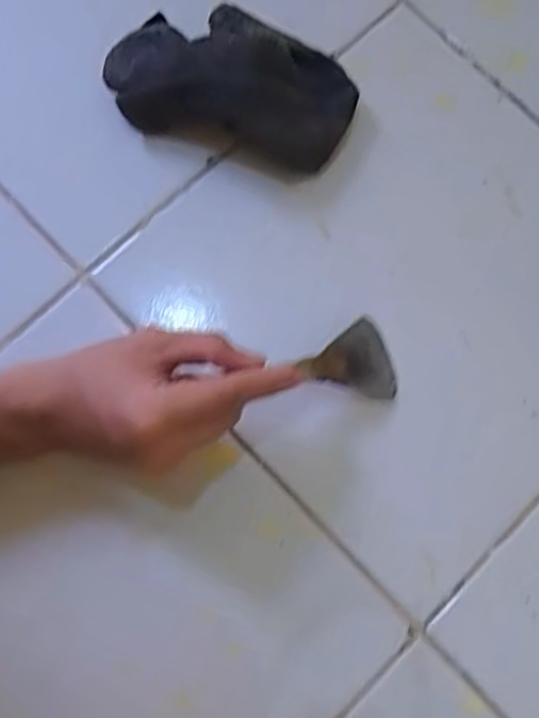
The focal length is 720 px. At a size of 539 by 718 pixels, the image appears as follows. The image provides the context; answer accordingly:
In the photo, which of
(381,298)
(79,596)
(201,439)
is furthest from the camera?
(381,298)

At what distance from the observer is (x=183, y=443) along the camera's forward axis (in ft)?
1.223

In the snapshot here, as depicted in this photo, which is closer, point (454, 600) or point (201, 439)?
point (201, 439)

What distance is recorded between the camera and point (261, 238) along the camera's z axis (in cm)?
46.4

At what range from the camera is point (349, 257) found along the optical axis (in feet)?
1.514

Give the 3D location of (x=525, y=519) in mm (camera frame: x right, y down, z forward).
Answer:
(156, 97, 444)

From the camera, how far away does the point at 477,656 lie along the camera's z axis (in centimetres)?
42.6

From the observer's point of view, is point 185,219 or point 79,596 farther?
point 185,219

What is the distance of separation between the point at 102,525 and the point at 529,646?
0.857 ft

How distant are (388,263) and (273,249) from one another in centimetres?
7.5

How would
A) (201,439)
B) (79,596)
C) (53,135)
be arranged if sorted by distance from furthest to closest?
(53,135)
(79,596)
(201,439)

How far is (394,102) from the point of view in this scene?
48.5 cm

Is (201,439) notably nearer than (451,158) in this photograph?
Yes

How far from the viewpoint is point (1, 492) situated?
0.422 meters

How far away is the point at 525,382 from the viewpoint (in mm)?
457

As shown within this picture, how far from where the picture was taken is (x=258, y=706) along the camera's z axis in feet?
1.334

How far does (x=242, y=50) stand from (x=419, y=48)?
0.136 meters

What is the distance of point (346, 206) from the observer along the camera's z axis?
1.533ft

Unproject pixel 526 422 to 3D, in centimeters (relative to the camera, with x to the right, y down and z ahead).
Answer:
(16.2, 3.9, 45.6)

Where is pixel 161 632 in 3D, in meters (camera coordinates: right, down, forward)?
(-0.061, 0.154, 0.415)

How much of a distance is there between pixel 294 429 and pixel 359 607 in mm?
109

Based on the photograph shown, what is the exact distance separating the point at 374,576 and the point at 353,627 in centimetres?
3.1

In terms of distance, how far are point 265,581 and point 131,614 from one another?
7.8 cm
